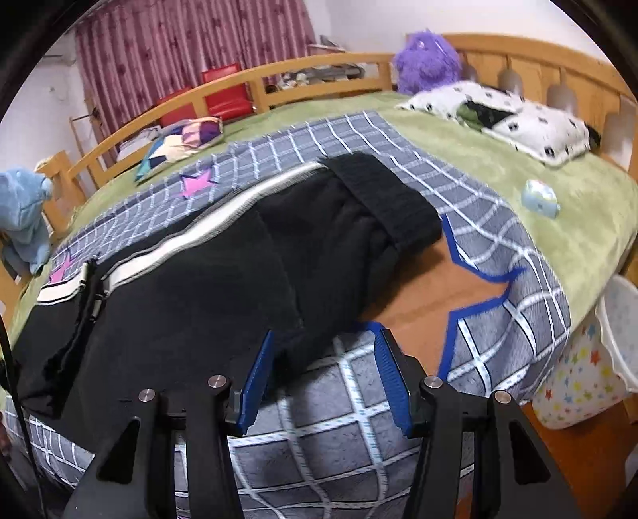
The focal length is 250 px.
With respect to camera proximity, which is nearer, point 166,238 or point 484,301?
point 484,301

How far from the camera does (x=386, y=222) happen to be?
0.166 m

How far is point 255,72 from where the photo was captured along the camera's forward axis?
811 mm

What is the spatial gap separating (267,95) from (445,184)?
3.465ft

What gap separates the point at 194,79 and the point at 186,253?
7.948ft

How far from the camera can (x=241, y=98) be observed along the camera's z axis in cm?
174.7

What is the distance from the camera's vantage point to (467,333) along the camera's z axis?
14.5 cm

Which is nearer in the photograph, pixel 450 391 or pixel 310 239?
pixel 450 391

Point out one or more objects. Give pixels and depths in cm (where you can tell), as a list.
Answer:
- wooden rail (319, 68)
- grey checked blanket (303, 447): 11.6 cm
- purple plush toy (426, 56)
- polka-dot pillow (518, 120)

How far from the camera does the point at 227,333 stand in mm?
162

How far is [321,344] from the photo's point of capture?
0.473ft

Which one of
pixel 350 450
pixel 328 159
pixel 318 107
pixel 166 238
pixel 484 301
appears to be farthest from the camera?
pixel 318 107

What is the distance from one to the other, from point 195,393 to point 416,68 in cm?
128.4

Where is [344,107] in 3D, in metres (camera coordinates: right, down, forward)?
(0.084, -0.652, 0.828)

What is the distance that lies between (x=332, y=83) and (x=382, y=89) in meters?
0.279

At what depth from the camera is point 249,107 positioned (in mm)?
1553

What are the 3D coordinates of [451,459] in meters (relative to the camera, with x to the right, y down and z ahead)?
(0.033, 0.048, 0.042)

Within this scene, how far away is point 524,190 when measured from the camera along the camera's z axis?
0.240 m
